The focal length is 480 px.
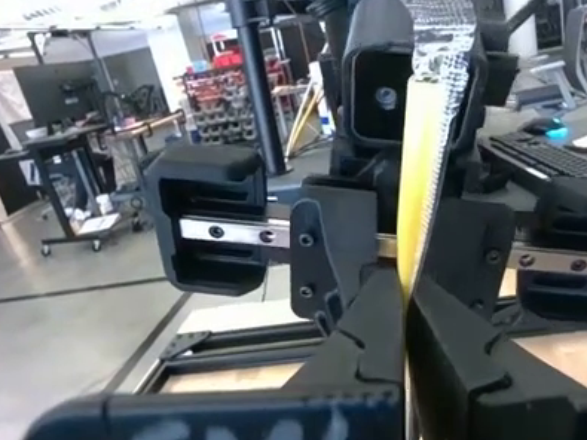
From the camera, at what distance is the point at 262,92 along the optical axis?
1.006m

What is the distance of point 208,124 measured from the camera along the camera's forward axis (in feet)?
15.358

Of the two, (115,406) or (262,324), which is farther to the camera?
(262,324)

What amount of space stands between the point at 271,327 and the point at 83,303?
9.529 ft

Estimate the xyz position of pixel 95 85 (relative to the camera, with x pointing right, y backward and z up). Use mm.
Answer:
(-1633, -4281, 1132)

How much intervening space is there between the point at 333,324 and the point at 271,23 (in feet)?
3.165

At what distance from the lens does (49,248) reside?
4.624 metres

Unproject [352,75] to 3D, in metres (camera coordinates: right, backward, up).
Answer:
(0.021, -0.164, 0.050)

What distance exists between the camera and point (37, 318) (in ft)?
10.810

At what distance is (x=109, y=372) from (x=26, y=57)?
405.2 cm

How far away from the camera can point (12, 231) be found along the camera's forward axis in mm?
5520

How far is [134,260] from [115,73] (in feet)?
6.642

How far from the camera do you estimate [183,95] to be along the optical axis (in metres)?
4.817

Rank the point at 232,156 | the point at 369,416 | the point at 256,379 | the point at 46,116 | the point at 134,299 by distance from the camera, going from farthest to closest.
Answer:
1. the point at 46,116
2. the point at 134,299
3. the point at 256,379
4. the point at 232,156
5. the point at 369,416

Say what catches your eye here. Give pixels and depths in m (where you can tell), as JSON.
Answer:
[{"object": "yellow handle", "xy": [407, 283], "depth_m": 0.096}, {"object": "yellow-handled utensil", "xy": [406, 220]}]

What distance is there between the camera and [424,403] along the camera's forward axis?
8.3cm

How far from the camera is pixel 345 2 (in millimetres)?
213

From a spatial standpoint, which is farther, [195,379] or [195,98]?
[195,98]
